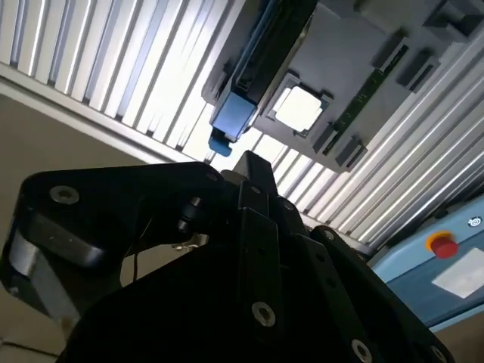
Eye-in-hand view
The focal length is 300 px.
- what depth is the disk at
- 0.193 m.
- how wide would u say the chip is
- 0.043 m.
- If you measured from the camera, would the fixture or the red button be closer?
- The fixture.
